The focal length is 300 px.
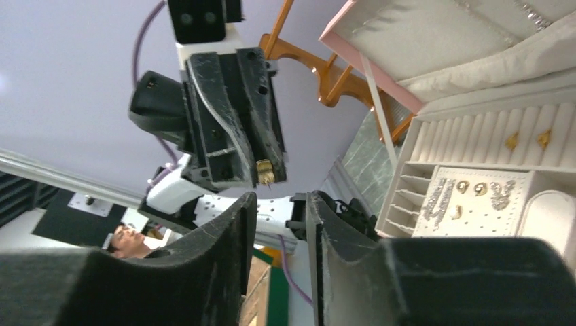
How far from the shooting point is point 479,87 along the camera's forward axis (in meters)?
0.295

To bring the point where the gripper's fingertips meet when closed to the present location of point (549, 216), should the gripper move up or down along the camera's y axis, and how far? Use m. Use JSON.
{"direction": "down", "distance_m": 0.020}

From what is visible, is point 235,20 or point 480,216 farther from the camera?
point 480,216

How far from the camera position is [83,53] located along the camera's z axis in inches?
25.14

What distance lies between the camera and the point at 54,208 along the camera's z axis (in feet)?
3.292

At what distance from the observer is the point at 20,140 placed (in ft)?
2.368

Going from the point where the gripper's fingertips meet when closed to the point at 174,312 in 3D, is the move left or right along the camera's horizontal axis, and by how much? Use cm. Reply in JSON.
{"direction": "left", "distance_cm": 1.7}

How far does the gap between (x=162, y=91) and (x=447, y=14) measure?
27.1 centimetres

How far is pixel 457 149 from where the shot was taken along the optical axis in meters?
0.328

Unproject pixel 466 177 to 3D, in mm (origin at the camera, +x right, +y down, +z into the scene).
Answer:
(175, 16, 297)

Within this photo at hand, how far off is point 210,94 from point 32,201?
4.303 m

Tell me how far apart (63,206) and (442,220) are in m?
1.180

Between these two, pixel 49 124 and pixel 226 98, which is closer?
pixel 226 98

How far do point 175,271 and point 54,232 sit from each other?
1.292 metres

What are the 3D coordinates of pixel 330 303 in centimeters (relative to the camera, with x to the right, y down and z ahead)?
(0.9, 3.5, 7.3)

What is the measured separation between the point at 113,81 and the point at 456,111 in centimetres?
69.6

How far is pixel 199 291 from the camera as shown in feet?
0.213

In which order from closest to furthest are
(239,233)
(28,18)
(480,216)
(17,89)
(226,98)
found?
1. (239,233)
2. (226,98)
3. (480,216)
4. (28,18)
5. (17,89)

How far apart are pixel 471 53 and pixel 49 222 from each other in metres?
1.296

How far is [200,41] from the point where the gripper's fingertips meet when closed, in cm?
16.3

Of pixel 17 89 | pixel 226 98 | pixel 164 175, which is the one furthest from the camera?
pixel 17 89

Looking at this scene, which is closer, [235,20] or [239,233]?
[239,233]

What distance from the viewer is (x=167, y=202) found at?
0.494 metres

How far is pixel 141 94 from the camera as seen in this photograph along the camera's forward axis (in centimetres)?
27.9

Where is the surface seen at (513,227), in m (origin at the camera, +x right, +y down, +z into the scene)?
(0.176, 0.052, 0.233)

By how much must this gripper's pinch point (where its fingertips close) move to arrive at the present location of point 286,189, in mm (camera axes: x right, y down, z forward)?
(-13, 62, 699)

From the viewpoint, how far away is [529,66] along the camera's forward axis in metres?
0.237
